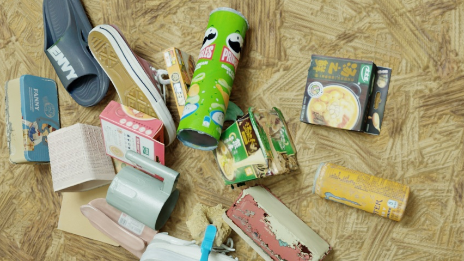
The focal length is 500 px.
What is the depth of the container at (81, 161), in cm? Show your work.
Edges: (81, 123), (81, 191)
Actual size parallel to the image plane ~ 12.8 cm
Size in the image = 191 - 123 = 68 px
Depth = focal length * actual size / size in the image = 500 * 12.8 / 68 = 94.1 cm
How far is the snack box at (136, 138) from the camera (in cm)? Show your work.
Edges: (115, 101), (116, 171)
Actual size parallel to the image plane ~ 12.4 cm
Size in the image = sqrt((116 - 115)**2 + (171 - 101)**2) = 70 px
Depth = focal length * actual size / size in the image = 500 * 12.4 / 70 = 88.6 cm
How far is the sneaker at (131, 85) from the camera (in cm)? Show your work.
Edges: (101, 24), (170, 143)
Actual size parallel to the image plane ~ 24.9 cm
Size in the image = sqrt((170 - 101)**2 + (143 - 24)**2) = 138 px
Depth = focal length * actual size / size in the image = 500 * 24.9 / 138 = 90.2 cm
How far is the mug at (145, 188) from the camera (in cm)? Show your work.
Edges: (113, 178), (174, 208)
Actual size parallel to the image plane ~ 11.9 cm
Size in the image = sqrt((174 - 113)**2 + (208 - 178)**2) = 68 px
Depth = focal length * actual size / size in the image = 500 * 11.9 / 68 = 87.5 cm
